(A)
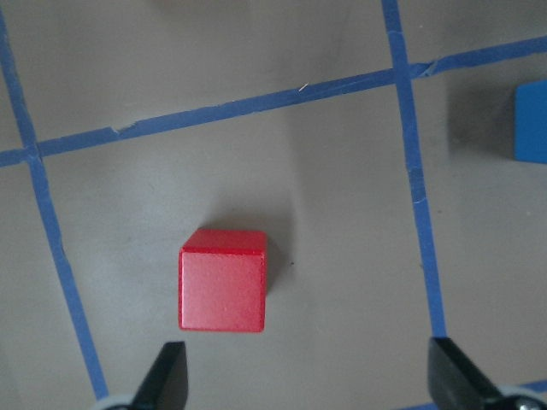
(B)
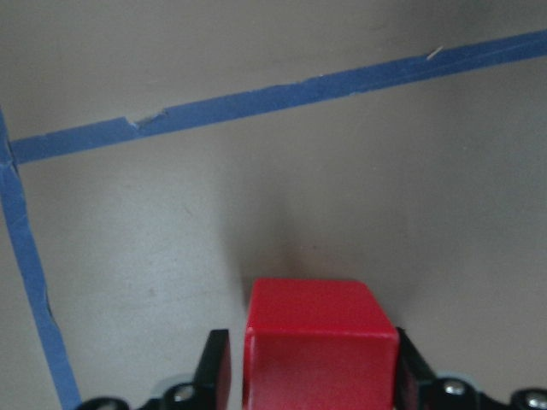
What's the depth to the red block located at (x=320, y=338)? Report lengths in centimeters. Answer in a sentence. The camera sees the red block located at (x=320, y=338) at a depth of 12.3 centimetres.
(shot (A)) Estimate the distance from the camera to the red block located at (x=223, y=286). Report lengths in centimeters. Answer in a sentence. The depth of the red block located at (x=223, y=286) is 22.7 centimetres.
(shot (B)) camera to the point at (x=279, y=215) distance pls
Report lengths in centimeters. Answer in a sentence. The distance between the lens and the point at (x=279, y=215) is 16.9 centimetres.
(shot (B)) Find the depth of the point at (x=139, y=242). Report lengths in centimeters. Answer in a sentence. From the lens, the point at (x=139, y=242) is about 17.0 centimetres away.
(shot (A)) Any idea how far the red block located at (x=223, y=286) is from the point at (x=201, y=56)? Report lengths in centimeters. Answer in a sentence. A straight line from the red block located at (x=223, y=286) to the point at (x=201, y=56) would be 14.3 centimetres long.
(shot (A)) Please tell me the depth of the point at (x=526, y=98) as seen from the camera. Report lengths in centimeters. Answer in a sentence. The camera's distance to the point at (x=526, y=98) comes out to 24.5 centimetres.
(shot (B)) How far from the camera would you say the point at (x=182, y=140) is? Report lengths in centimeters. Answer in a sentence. The point at (x=182, y=140) is at a depth of 16.4 centimetres.
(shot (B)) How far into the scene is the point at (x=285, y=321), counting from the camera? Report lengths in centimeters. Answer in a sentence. The image puts the point at (x=285, y=321) at a depth of 12.9 centimetres.
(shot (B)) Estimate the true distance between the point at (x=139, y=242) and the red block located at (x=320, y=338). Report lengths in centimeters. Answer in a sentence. The 3D distance between the point at (x=139, y=242) and the red block located at (x=320, y=338) comes to 9.0 centimetres.
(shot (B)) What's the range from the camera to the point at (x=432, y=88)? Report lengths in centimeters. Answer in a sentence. In camera coordinates, the point at (x=432, y=88) has a depth of 16.1 centimetres.
